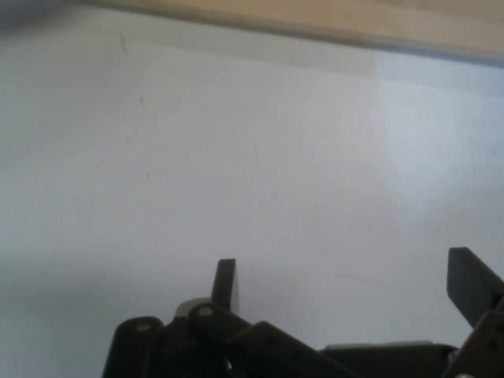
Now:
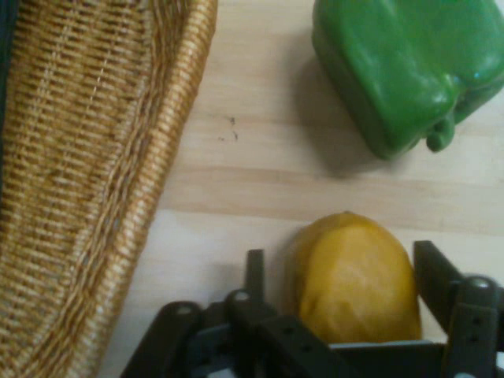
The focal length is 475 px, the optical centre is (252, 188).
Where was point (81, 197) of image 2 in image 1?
out of view
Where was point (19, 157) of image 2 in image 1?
out of view
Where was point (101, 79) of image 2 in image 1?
out of view
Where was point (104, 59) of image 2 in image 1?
out of view
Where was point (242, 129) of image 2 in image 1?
out of view
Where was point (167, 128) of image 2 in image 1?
out of view
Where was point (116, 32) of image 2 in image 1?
out of view
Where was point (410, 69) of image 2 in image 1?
out of view
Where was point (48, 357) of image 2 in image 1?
out of view
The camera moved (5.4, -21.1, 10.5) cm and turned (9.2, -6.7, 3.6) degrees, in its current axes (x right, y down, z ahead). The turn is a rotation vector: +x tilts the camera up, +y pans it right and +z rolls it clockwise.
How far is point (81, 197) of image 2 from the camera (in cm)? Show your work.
In image 1: out of view, so can't triangulate
Depth ~ 23.6 cm
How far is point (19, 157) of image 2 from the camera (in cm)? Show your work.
In image 1: out of view, so can't triangulate
Depth ~ 24.0 cm
